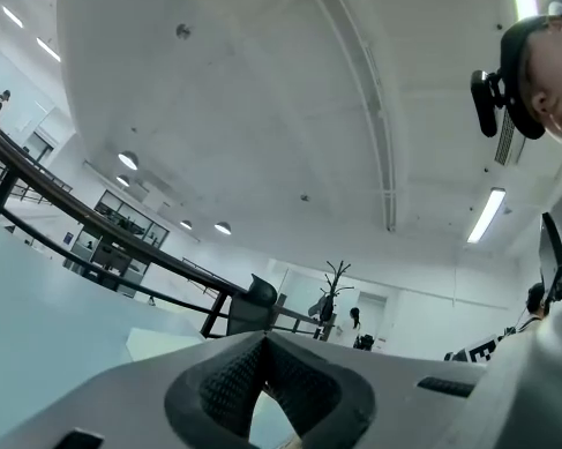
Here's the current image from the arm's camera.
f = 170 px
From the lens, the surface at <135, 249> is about 0.7 metres away.
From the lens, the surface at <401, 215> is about 3.4 metres away.
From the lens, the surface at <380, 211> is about 3.8 metres away.
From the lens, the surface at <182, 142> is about 3.9 metres away.
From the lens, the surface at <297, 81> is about 2.2 metres away.
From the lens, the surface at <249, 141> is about 3.4 metres away.
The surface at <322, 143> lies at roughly 3.0 metres from the camera.
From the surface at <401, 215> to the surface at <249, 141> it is 3.6 metres.
